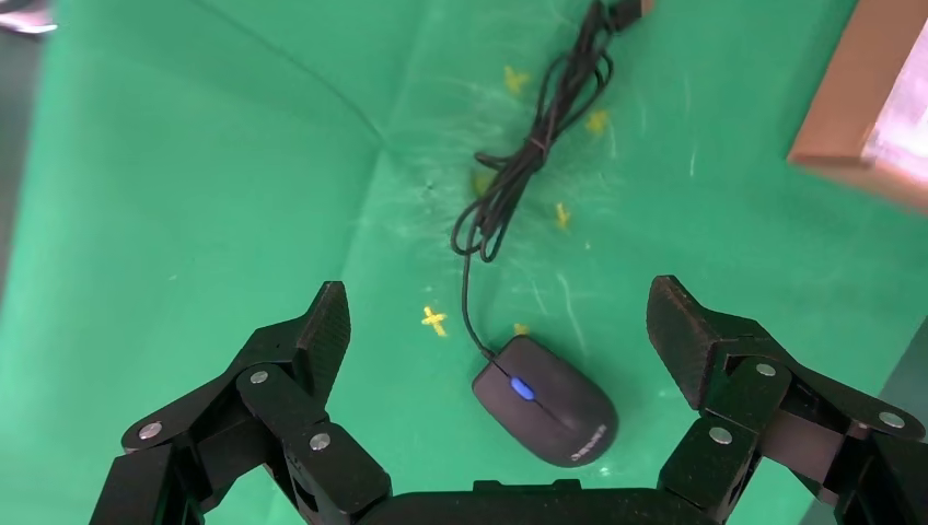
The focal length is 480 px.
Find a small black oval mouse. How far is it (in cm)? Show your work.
Pixel: (544, 401)
Edges: (519, 441), (576, 370)
Size in the image = sqrt((576 - 519)^2 + (441 - 370)^2) = 91 px
Actual size ≈ 6.0 cm
Distance from the camera = focal length * actual size / size in the image = 480 * 6.0 / 91 = 31.6 cm
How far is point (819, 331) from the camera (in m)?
0.356
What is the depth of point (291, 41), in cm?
23.2
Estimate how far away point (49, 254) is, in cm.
23.6
